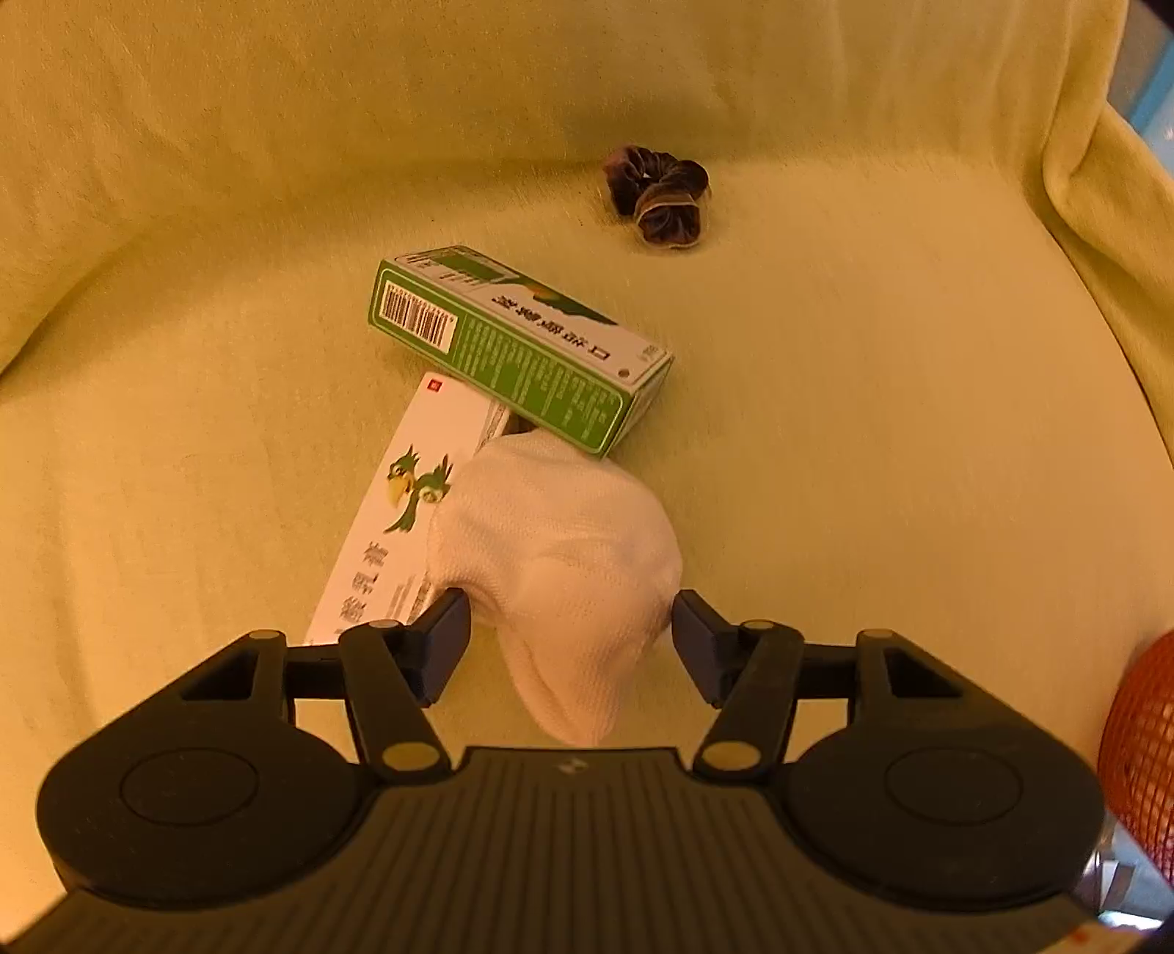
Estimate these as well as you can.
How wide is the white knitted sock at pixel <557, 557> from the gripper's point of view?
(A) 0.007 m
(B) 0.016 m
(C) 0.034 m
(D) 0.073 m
(D) 0.073 m
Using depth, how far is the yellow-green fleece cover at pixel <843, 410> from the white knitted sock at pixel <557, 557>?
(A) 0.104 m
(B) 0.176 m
(B) 0.176 m
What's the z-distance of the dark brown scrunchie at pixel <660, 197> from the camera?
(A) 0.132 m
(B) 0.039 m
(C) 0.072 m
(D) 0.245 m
(D) 0.245 m
